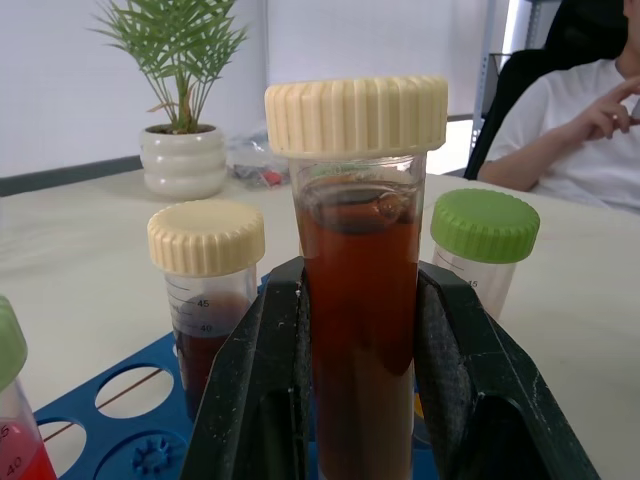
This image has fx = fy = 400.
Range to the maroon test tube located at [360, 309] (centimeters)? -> 7.7 centimeters.
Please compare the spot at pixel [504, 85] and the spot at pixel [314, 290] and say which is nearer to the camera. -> The spot at pixel [314, 290] is closer to the camera.
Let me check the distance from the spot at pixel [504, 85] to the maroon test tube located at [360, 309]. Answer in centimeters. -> Roughly 105.0 centimeters in a straight line.
